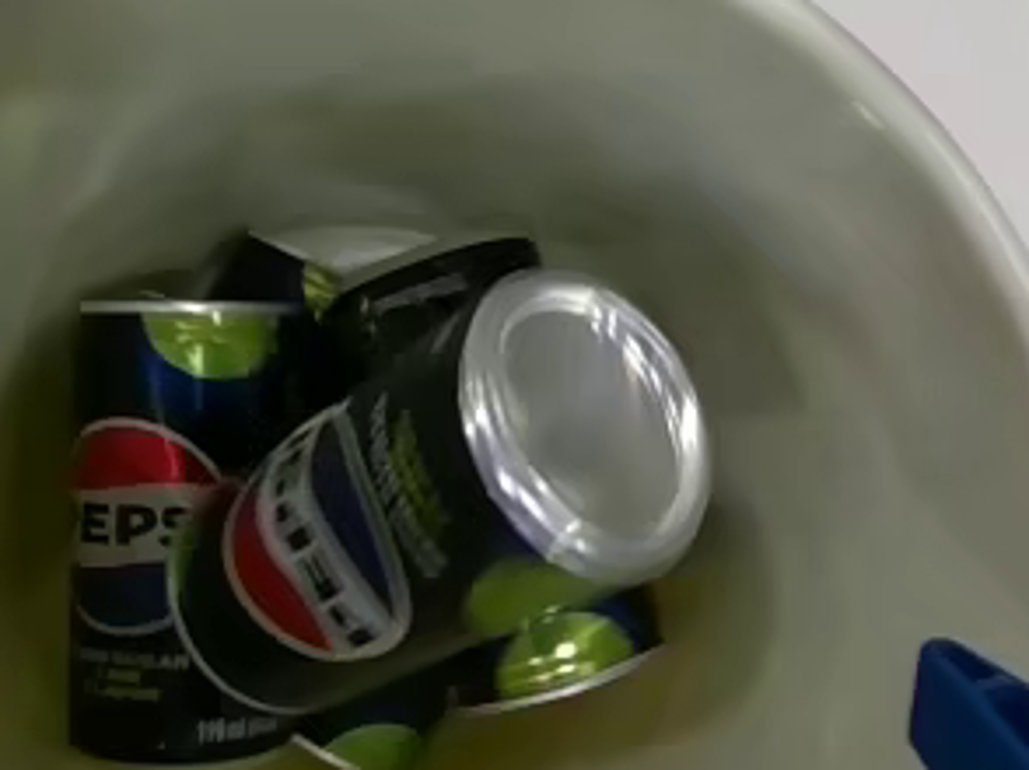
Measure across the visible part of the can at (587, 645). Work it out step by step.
Real span ≈ 4.6 cm
Edge pixels: (451, 682), (661, 626)
Span in pixels = sqrt((661 - 451)^2 + (682 - 626)^2) = 217 px
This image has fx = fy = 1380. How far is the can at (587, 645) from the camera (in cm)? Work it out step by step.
Distance = focal length * real span / span in pixels = 1380 * 4.6 / 217 = 29.3 cm
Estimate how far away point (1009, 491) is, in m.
0.207
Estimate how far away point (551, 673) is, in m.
0.282
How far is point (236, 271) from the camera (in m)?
0.328
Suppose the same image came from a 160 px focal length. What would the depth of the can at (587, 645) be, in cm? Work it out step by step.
Distance = focal length * real span / span in pixels = 160 * 4.6 / 217 = 3.4 cm
